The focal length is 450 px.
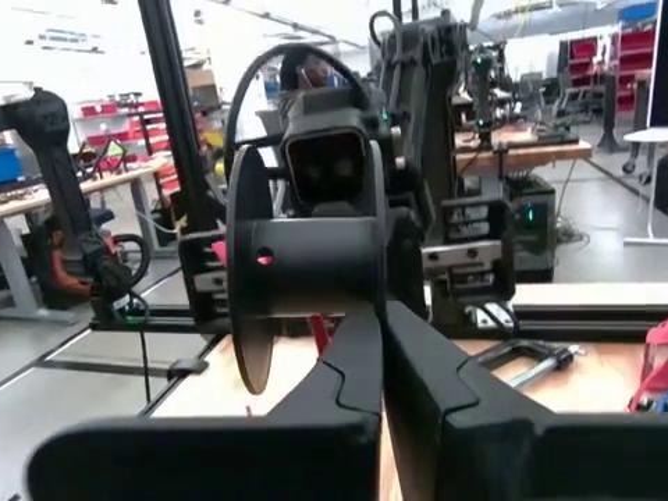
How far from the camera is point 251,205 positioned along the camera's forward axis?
123 millimetres

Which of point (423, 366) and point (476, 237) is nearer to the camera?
point (423, 366)

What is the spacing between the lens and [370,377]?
6.8 centimetres

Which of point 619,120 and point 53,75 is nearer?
point 53,75

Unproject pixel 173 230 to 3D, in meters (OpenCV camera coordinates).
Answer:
(-1.345, -0.170, 3.772)

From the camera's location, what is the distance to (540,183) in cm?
255.6

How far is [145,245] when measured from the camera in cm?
339.0

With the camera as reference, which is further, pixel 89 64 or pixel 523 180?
pixel 89 64

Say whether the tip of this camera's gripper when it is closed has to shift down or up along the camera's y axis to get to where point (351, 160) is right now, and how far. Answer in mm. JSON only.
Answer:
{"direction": "up", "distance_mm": 68}

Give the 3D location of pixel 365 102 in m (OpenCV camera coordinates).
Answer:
(0.019, -0.091, 0.277)

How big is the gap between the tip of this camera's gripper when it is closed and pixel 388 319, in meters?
0.018

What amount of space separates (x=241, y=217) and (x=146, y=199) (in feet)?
12.582

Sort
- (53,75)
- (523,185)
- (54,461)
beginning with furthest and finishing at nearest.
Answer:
(53,75) → (523,185) → (54,461)

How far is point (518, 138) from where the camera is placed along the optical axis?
2.210 m

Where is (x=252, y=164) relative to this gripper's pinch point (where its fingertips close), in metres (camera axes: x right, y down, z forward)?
(-0.033, -0.042, 0.017)

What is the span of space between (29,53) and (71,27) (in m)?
0.563

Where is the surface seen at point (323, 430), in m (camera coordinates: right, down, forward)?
(-0.001, 0.014, 0.035)

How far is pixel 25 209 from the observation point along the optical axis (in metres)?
2.545

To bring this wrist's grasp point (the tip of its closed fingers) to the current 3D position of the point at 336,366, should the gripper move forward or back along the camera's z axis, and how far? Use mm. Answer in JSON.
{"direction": "back", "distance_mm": 38}

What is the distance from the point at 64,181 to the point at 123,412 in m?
1.527

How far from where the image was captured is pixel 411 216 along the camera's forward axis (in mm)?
225

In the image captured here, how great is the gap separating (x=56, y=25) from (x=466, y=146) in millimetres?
4784

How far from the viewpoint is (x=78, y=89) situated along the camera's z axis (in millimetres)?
4882

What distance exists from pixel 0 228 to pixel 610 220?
4.232m

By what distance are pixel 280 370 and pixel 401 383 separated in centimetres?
56.9

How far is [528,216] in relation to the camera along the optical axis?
2.505 m

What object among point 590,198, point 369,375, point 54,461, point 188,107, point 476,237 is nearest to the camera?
point 54,461
